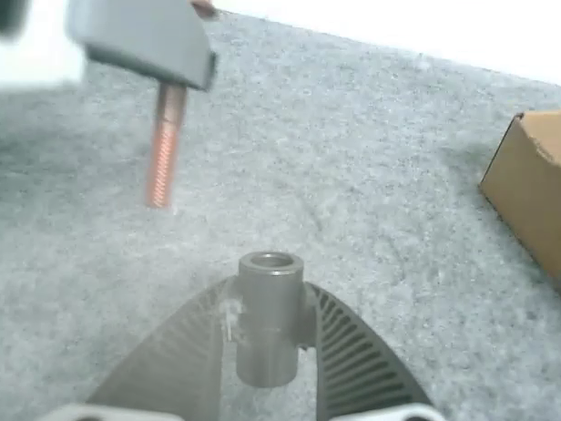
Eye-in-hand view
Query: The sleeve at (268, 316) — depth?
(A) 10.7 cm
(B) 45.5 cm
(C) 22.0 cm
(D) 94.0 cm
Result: (A) 10.7 cm
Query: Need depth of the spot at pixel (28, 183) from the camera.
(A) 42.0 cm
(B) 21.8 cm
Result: (B) 21.8 cm
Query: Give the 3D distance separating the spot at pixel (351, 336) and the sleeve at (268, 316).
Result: 2.3 cm
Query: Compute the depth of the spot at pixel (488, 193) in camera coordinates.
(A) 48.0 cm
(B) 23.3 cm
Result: (B) 23.3 cm
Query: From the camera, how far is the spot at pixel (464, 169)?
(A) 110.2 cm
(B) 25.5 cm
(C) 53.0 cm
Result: (B) 25.5 cm
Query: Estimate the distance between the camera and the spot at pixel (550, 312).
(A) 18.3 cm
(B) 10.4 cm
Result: (A) 18.3 cm
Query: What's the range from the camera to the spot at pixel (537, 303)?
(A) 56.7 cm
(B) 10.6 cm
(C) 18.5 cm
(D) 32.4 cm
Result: (C) 18.5 cm
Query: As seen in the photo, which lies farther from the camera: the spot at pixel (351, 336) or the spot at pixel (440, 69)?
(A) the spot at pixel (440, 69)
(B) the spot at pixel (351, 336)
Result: (A) the spot at pixel (440, 69)
